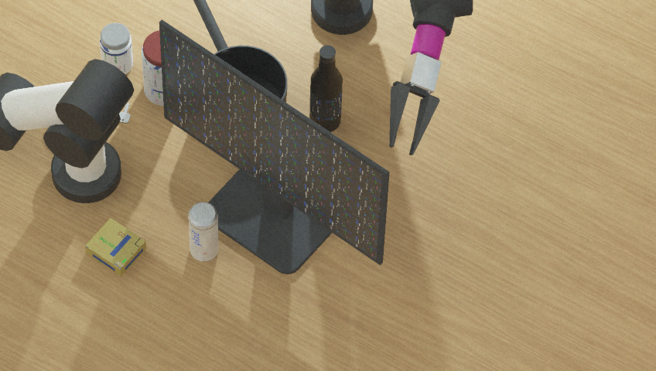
How much distance separates the camera from the jar located at (117, 46)?
approx. 17.6 ft
How much distance separates the camera from the can located at (203, 231)?
approx. 16.9 ft
How much distance separates the camera from the box located at (115, 246)?
approx. 17.2 ft
How much distance separates the camera from the point at (510, 362)?
approx. 16.9 ft
How much distance separates the camera from the point at (459, 296)?
approx. 17.1 ft
How much distance separates the camera from the bottle located at (326, 91)?
approx. 17.3 ft
Give me the depth of the point at (5, 197).
approx. 17.4 ft
Estimate the camera's range to the point at (244, 344).
approx. 16.9 ft
